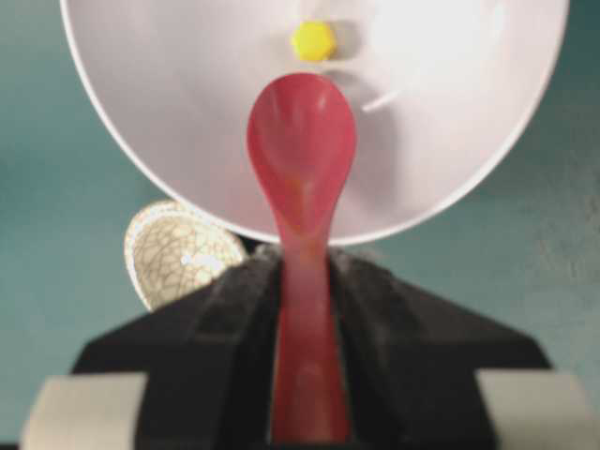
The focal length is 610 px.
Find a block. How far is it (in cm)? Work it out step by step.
Location: (313, 39)
Endpoints: (292, 41), (335, 41)
Span in the image = 335 − 292 = 43 px
Physical span ≈ 1.5 cm
Distance from the camera = focal length × physical span ÷ span in the image = 610 × 1.5 ÷ 43 = 21.3 cm
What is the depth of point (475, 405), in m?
0.07
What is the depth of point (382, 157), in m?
0.21
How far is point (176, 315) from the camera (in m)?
0.10
